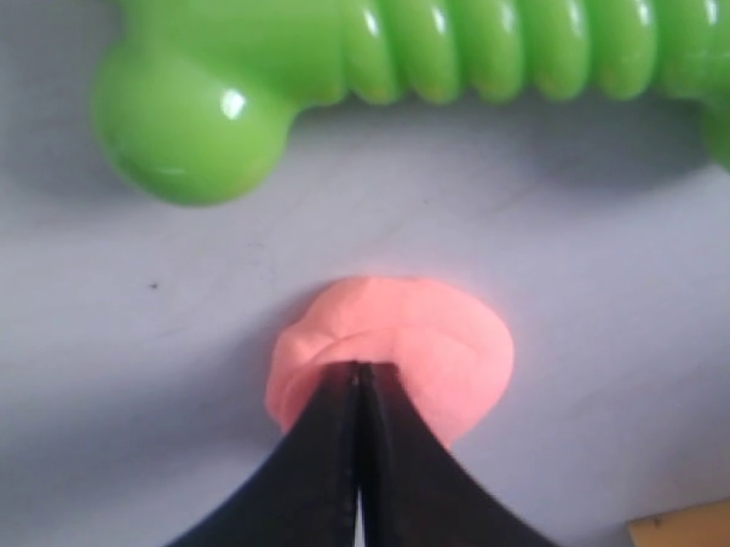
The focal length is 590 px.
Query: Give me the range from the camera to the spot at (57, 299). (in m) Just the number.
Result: 0.123
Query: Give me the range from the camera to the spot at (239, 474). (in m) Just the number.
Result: 0.144
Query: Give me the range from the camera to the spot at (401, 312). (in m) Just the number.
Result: 0.118
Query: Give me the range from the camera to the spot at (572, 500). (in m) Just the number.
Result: 0.151
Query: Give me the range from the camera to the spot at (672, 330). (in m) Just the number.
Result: 0.131
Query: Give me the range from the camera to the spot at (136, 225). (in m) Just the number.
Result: 0.116
